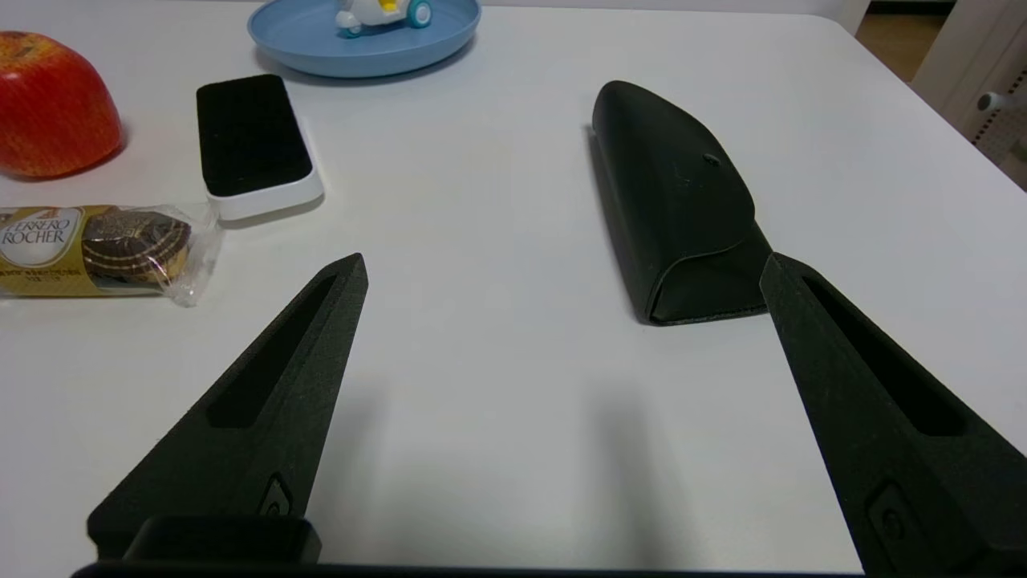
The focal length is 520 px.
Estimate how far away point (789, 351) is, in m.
0.104
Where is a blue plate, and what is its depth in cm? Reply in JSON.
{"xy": [294, 30], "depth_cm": 47.5}
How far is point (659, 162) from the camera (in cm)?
26.1
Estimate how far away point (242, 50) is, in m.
0.464
